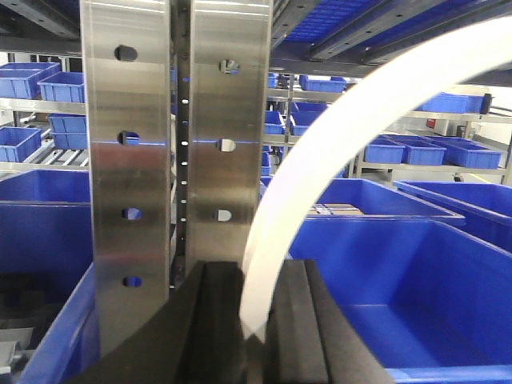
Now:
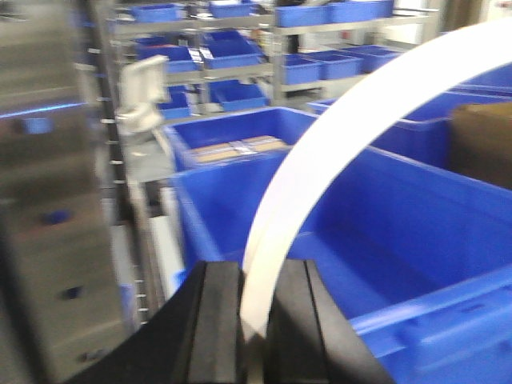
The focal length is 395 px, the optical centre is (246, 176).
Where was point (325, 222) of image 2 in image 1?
[400, 298]
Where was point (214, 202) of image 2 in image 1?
[294, 253]
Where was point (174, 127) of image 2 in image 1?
[260, 180]
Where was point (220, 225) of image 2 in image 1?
hidden
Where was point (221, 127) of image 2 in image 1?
hidden
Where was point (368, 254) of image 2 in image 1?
[444, 339]
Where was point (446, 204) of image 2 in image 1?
out of view
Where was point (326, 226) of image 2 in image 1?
[400, 302]
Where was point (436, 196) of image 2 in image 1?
out of view
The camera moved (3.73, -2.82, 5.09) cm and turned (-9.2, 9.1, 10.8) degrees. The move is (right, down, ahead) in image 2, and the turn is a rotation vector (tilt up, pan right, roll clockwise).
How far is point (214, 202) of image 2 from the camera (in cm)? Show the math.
Same point in image 1: (294, 253)
Lens distortion: small
Corrected for the turn = (294, 253) rotated by (9.2, -9.1, -10.8) degrees = (238, 184)
Parallax in x = 238 - 214 = 24 px
Pixels from centre = 238 - 246 = -8 px
Depth = (focal length × move right - pixels from centre × move ahead) / parallax = (395 × 3.73 - (-8) × 5.09) / 24 = (1473.35 - (-40.72)) / 24 = 1514.07 / 24 = 63.1 cm
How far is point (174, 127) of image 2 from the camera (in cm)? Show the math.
Same point in image 1: (260, 180)
Lens distortion: small
Corrected for the turn = (260, 180) rotated by (9.2, -9.1, -10.8) degrees = (191, 119)
Parallax in x = 191 - 174 = 17 px
Pixels from centre = 191 - 246 = -55 px
Depth = (focal length × move right - pixels from centre × move ahead) / parallax = (395 × 3.73 - (-55) × 5.09) / 17 = (1473.35 - (-279.95)) / 17 = 1753.3 / 17 = 103.1 cm
